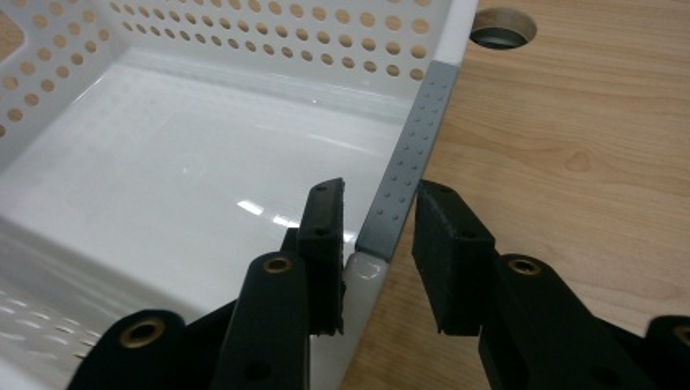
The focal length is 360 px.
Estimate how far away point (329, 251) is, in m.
0.076
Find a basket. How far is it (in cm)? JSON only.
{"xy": [191, 106], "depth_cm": 25.6}
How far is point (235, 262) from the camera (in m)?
0.191
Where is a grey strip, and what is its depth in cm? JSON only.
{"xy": [384, 223], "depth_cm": 9.4}
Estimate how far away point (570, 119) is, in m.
0.208
